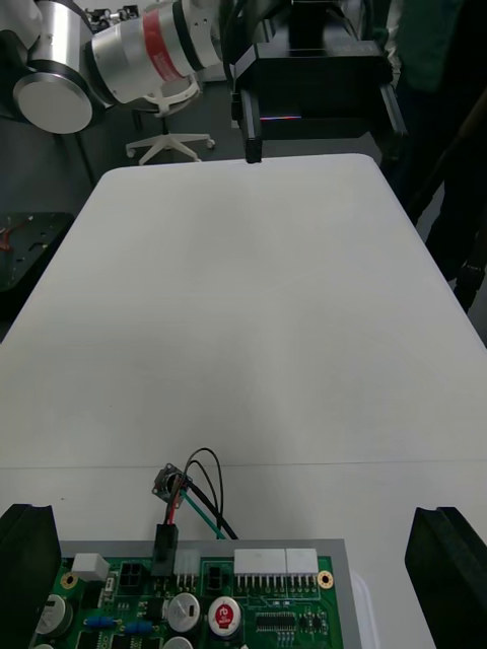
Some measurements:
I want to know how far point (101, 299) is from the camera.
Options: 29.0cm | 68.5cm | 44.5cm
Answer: 68.5cm
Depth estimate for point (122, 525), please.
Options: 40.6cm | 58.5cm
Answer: 40.6cm
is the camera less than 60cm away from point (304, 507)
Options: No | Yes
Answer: Yes
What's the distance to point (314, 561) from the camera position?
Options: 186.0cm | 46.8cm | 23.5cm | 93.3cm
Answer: 23.5cm
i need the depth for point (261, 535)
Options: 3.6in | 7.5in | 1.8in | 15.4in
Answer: 15.4in
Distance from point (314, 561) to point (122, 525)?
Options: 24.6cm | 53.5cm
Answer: 24.6cm
